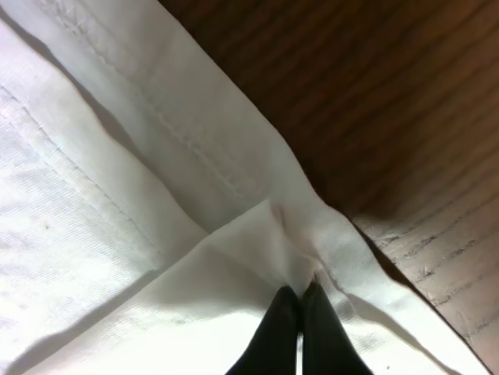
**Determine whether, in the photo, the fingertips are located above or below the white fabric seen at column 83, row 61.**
below

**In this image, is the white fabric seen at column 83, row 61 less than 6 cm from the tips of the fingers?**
no

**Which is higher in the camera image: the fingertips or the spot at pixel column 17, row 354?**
the fingertips

